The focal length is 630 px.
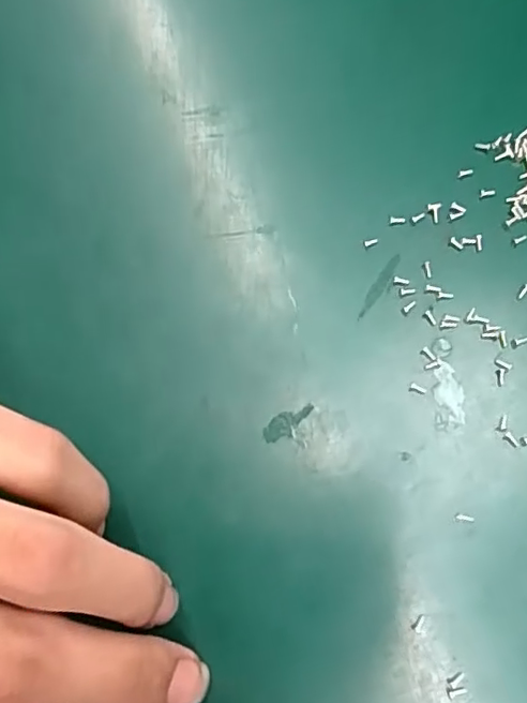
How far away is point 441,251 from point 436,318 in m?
0.02

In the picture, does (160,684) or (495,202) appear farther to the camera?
(495,202)

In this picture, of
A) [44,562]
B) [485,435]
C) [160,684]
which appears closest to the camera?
[44,562]

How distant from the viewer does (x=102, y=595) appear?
123mm

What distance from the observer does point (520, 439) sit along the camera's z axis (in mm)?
158

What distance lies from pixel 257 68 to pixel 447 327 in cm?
31.6

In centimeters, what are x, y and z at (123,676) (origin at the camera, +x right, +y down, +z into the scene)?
(-2.8, 6.6, 12.7)

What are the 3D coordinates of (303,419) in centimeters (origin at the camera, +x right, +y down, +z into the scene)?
(1.1, 1.8, 16.5)

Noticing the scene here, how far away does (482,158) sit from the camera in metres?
0.18

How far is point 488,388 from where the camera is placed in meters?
0.16

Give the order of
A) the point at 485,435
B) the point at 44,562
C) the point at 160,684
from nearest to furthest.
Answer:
the point at 44,562, the point at 160,684, the point at 485,435

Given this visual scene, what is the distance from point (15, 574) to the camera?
0.11 metres

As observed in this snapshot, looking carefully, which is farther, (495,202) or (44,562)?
(495,202)

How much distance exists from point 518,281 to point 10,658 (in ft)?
0.48

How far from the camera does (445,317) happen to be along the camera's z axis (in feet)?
0.55

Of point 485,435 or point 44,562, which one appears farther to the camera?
point 485,435

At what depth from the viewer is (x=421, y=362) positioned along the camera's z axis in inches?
6.53

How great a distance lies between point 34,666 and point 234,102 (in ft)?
1.36

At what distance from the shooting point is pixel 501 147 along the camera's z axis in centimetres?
17.7

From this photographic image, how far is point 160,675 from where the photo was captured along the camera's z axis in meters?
0.14

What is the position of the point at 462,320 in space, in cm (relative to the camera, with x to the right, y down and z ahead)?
(5.4, -0.8, 16.6)
